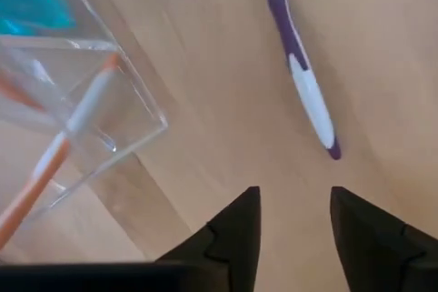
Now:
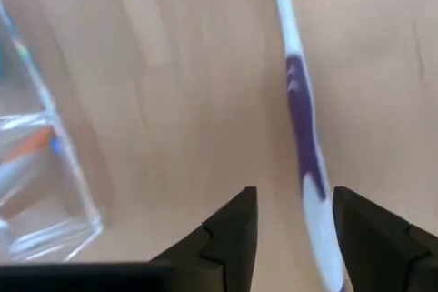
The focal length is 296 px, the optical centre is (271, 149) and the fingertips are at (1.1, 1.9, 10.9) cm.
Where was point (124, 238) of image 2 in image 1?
[184, 128]
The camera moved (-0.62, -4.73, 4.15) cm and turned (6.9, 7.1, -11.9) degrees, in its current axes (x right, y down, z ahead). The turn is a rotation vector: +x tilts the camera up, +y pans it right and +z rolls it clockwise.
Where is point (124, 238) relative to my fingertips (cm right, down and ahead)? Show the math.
Same point in image 1: (184, 128)
Lens distortion: small
Corrected for the turn = (184, 128) rotated by (-6.9, -7.1, 11.9) degrees = (146, 141)
Disparity in y = 141 - 238 = -97 px
Pixels from centre = 141 - 149 = -8 px
Depth = (focal length · move down - pixels from centre · move ahead) / disparity = (296 · (-4.73) - (-8) · 4.15) / (-97) = (-1400.08 - (-33.2)) / (-97) = -1366.88 / (-97) = 14.1 cm
Right of the camera = (x - centre x) · depth / focal length = (124 - 271) · 14.1 / 296 = -7.0 cm
Down from the camera = (y - centre y) · depth / focal length = (238 - 149) · 14.1 / 296 = 4.2 cm
Offset = (right, down, depth) - fingertips = (-7.0, 4.2, 14.1) - (1.1, 1.9, 10.9) = (-8.1, 2.3, 3.2) cm
Between the fingers? no
